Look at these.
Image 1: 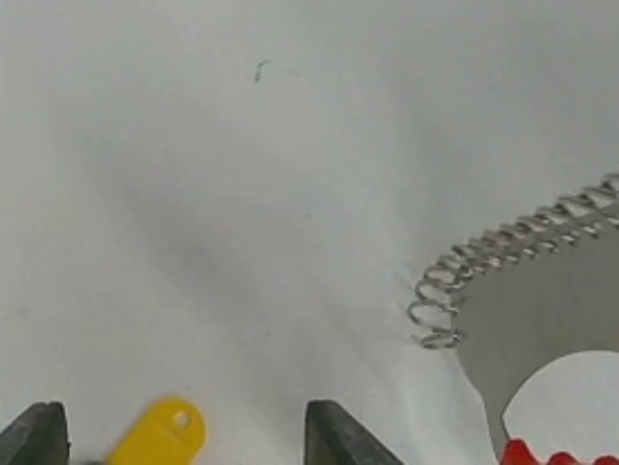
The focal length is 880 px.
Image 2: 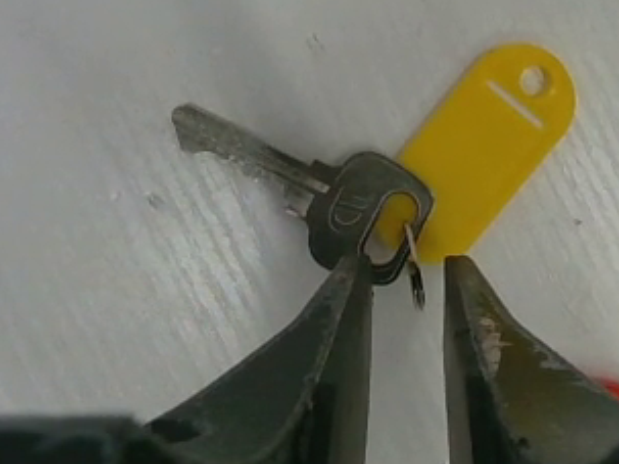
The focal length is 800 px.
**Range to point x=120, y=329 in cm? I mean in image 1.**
29.3

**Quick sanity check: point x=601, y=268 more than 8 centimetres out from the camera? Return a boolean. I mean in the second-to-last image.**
True

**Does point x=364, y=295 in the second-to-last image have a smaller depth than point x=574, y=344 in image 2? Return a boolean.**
False

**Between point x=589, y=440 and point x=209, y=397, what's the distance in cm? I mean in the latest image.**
4.0

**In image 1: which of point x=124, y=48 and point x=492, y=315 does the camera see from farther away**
point x=124, y=48

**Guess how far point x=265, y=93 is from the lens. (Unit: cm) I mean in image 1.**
32.8

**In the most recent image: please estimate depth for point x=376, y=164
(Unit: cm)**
15.3

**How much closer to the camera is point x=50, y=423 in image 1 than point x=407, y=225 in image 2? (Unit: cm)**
2.3

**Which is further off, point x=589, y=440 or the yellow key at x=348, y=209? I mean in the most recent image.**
yellow key at x=348, y=209

